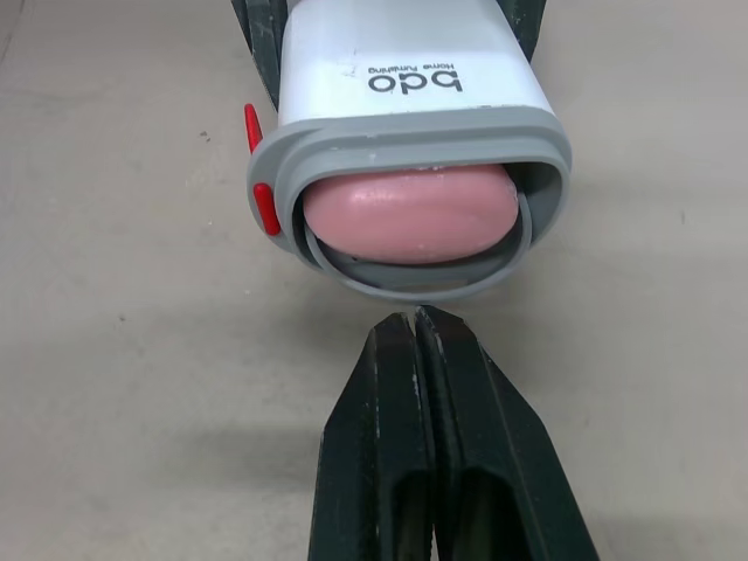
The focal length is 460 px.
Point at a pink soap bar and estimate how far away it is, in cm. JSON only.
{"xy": [409, 215], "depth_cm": 9.5}
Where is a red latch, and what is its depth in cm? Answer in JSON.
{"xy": [254, 130], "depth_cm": 13.0}
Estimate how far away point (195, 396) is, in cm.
11.9
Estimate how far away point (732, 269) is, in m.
0.14
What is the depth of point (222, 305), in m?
0.13
